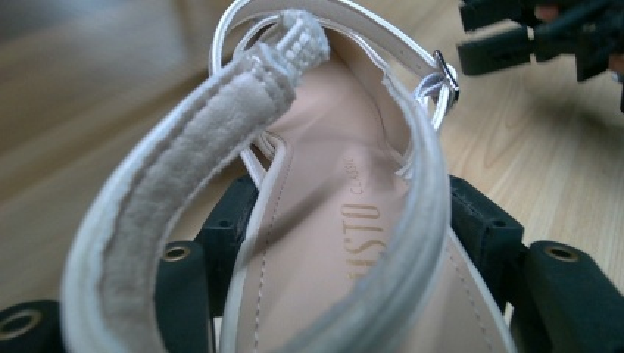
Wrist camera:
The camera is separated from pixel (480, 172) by 204 millimeters.
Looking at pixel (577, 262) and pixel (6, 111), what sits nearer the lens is pixel (577, 262).
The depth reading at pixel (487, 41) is 199 millimeters.
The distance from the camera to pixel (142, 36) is 249 millimeters.
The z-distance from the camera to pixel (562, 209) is 193 millimeters.
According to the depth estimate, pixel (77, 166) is 177 millimeters from the camera.
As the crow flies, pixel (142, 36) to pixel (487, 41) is 251 millimeters.
